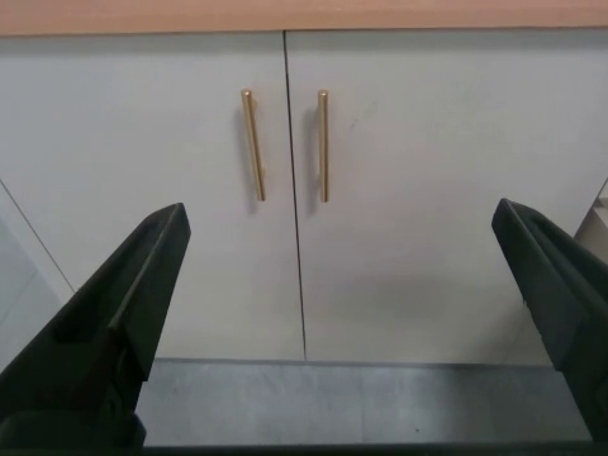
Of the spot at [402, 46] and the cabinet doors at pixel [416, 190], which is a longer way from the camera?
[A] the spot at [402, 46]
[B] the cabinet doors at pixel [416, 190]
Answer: B
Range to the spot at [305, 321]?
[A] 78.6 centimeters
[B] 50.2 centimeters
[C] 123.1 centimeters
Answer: A
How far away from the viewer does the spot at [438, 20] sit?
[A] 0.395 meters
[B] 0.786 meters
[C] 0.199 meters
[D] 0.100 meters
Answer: A
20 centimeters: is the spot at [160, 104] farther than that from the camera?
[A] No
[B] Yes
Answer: B
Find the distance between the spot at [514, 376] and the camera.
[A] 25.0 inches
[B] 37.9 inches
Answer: B
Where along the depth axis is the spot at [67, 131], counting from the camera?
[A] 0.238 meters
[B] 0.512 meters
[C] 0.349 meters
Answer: B
